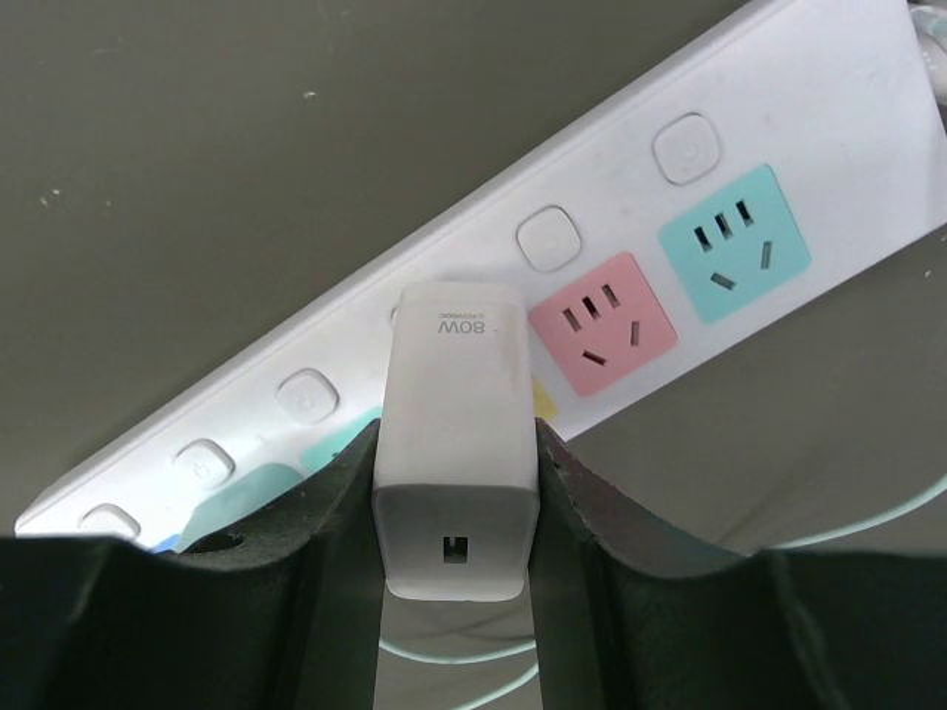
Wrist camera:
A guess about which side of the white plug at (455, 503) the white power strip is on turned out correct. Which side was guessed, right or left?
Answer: right
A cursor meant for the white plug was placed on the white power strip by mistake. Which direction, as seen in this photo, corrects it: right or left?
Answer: left
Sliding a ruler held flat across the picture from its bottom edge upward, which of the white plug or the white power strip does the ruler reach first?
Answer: the white plug
